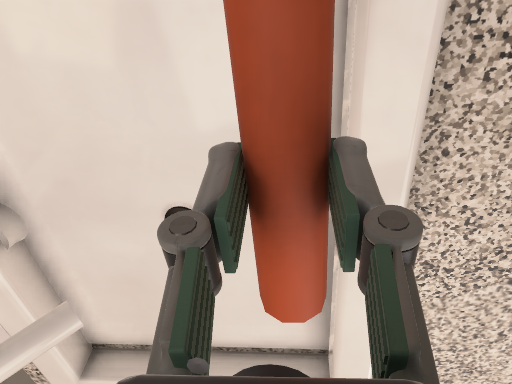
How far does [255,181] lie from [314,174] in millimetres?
21

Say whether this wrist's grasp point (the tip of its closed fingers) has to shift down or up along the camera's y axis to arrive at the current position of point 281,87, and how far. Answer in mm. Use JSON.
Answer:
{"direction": "up", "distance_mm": 29}

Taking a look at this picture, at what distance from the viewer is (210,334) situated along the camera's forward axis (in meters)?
0.10

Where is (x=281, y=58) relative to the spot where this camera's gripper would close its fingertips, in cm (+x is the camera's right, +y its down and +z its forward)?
(-0.4, -3.5, -3.3)

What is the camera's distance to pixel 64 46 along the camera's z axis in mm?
320

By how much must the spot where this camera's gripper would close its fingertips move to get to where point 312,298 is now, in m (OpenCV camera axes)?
(0.013, 0.047, 0.029)

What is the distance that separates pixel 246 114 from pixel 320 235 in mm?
57

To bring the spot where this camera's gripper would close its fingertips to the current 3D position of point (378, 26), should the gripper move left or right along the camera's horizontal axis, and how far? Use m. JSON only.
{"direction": "right", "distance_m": 0.067}

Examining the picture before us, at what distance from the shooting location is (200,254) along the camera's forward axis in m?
0.10

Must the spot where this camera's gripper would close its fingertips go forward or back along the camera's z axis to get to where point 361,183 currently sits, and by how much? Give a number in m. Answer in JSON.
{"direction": "back", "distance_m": 0.022}

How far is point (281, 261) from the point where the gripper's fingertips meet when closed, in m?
0.03

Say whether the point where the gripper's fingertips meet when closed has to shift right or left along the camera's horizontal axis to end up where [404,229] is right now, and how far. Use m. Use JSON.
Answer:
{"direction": "right", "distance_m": 0.027}

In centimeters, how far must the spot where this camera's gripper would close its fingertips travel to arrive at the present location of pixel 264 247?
2.8

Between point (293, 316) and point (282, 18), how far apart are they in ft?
0.40

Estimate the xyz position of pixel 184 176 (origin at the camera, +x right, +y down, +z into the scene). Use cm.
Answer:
(-7.4, -1.6, 39.4)

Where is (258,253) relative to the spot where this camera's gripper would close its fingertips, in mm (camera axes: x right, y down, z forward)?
(-10, 26, 19)

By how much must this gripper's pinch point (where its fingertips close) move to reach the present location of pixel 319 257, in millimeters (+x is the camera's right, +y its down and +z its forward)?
(15, 27, 17)

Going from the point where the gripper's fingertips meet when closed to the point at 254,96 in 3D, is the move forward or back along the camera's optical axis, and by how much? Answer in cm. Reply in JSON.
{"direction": "back", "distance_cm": 2.3}

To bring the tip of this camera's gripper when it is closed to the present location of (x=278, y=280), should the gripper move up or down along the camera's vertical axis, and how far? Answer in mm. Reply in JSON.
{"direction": "down", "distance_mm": 37}

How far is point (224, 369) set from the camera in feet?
1.90
